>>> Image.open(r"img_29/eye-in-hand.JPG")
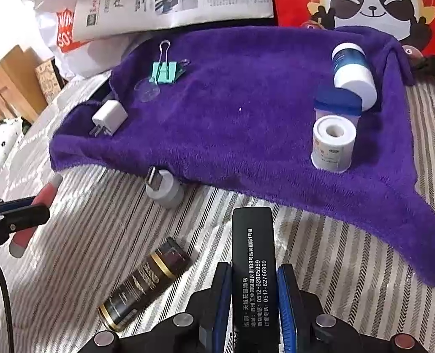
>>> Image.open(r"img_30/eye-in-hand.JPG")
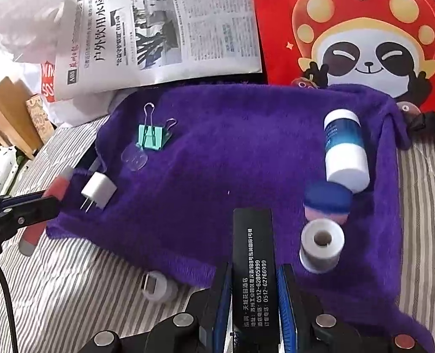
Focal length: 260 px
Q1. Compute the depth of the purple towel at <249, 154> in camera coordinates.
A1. 25.7 cm.

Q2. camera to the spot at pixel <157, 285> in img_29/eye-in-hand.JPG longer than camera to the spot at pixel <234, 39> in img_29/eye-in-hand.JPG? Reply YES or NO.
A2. NO.

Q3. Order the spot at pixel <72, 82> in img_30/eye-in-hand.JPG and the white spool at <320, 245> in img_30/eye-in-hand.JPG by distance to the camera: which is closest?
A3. The white spool at <320, 245> in img_30/eye-in-hand.JPG.

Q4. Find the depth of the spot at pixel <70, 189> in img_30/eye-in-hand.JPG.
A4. 27.0 cm.

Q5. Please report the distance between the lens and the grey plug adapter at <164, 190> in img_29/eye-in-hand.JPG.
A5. 17.9 cm.

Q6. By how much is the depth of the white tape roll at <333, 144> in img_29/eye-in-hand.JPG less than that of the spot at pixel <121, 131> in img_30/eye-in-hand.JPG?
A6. 17.8 cm.

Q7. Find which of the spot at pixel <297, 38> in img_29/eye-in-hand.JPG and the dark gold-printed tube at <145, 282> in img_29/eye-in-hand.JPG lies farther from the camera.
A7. The spot at pixel <297, 38> in img_29/eye-in-hand.JPG.

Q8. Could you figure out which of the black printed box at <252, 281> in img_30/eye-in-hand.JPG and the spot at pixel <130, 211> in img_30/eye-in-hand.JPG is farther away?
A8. The spot at pixel <130, 211> in img_30/eye-in-hand.JPG.

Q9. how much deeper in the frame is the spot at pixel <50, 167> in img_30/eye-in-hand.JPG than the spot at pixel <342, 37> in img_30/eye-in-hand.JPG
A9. 18.1 cm.

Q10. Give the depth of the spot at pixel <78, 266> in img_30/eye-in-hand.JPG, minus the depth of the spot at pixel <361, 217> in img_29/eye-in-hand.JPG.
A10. 10.3 cm.

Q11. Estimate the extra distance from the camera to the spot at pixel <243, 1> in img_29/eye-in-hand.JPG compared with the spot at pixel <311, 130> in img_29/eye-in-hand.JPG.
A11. 7.3 cm.

